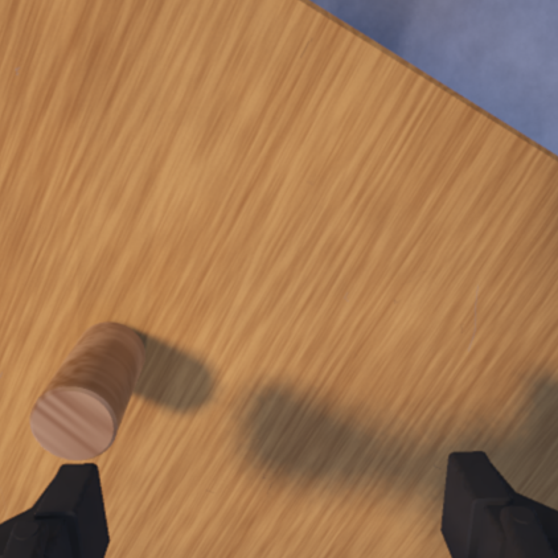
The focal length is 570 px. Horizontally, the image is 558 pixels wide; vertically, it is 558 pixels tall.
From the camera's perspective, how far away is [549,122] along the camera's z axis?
1006 millimetres

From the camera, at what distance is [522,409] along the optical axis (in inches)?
9.35

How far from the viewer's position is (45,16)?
18.4 cm

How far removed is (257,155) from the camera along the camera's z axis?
201 mm

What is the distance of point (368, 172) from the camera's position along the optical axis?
0.671 ft

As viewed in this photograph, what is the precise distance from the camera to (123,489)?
24.0 centimetres

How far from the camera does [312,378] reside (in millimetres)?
228

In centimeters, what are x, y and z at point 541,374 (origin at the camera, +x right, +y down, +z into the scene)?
(10.8, 3.9, 23.3)

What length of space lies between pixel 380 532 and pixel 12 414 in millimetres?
167

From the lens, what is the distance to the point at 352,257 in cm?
21.4

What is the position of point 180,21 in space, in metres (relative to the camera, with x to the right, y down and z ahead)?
(-0.031, -0.082, 0.187)

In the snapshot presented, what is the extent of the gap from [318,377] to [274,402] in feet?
0.068

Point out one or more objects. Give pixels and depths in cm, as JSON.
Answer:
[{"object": "cylinder", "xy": [89, 393], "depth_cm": 16.7}]
